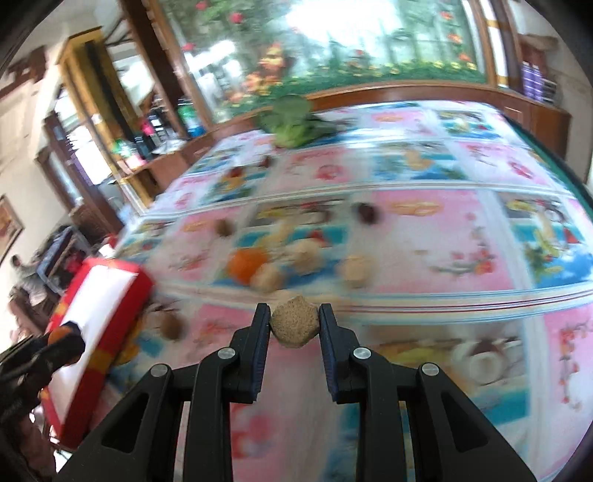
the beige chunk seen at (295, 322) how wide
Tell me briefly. Around 2.4 centimetres, I'd say.
